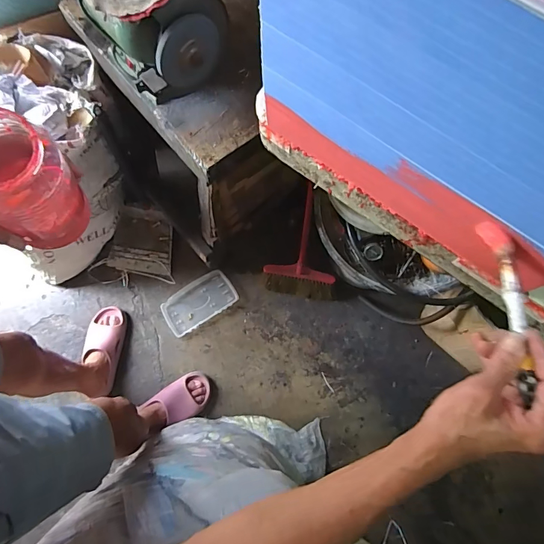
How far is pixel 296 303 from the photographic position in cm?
132.8

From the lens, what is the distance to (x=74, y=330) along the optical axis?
4.450 ft

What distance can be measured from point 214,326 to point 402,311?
2.089ft

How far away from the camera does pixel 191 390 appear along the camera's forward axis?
4.044 feet

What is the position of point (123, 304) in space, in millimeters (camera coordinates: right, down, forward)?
(-526, 116, 1356)

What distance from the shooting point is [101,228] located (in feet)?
3.98

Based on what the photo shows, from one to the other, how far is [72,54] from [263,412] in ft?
3.69

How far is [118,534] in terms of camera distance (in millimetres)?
610

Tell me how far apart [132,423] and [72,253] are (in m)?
0.67

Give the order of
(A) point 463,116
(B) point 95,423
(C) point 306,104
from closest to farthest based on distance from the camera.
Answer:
1. (A) point 463,116
2. (C) point 306,104
3. (B) point 95,423

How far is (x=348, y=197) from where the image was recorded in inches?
19.84

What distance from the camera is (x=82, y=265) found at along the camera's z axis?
4.336ft

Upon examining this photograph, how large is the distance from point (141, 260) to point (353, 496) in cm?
119.6

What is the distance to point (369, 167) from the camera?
41.1 cm

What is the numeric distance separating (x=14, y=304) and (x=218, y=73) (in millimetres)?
1149

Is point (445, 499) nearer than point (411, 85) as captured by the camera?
No

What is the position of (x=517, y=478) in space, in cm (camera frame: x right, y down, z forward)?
(75.8, 63.5, 118.4)

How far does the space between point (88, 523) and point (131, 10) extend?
796 millimetres

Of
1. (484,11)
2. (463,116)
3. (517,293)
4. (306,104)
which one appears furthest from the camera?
(306,104)

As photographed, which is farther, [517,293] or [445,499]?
[445,499]

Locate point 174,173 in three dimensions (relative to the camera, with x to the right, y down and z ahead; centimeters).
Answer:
(-38.3, -39.0, 151.3)

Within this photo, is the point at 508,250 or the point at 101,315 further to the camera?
the point at 101,315

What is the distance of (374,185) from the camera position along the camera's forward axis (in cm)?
44.2
